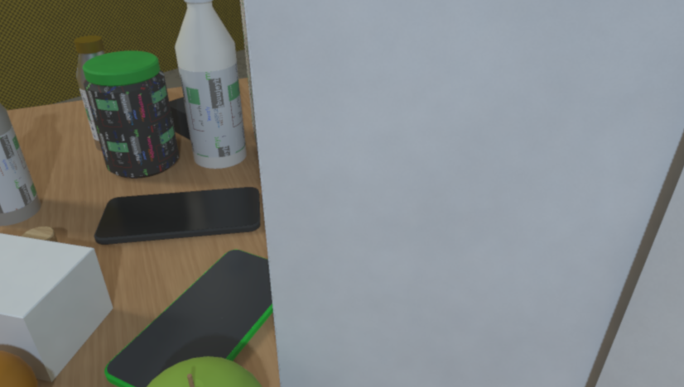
1. Estimate the distance from the camera to the bottle at (210, 86).
[A] 141 mm
[B] 580 mm
[C] 286 mm
[D] 70 mm
B
2. Estimate the distance from the camera to the phone at (199, 322).
[A] 189 mm
[B] 612 mm
[C] 414 mm
[D] 280 mm
C
3. Estimate the distance from the camera to the jar at (131, 113).
[A] 116 mm
[B] 568 mm
[C] 335 mm
[D] 197 mm
B
4. Estimate the distance from the camera to the spot at (501, 216).
[A] 1981 mm
[B] 969 mm
[C] 474 mm
[D] 232 mm
D
5. Estimate the distance from the camera to the spot at (247, 189).
[A] 163 mm
[B] 579 mm
[C] 248 mm
[D] 379 mm
B
6. Estimate the distance from the camera to the spot at (450, 245).
[A] 246 mm
[B] 125 mm
A
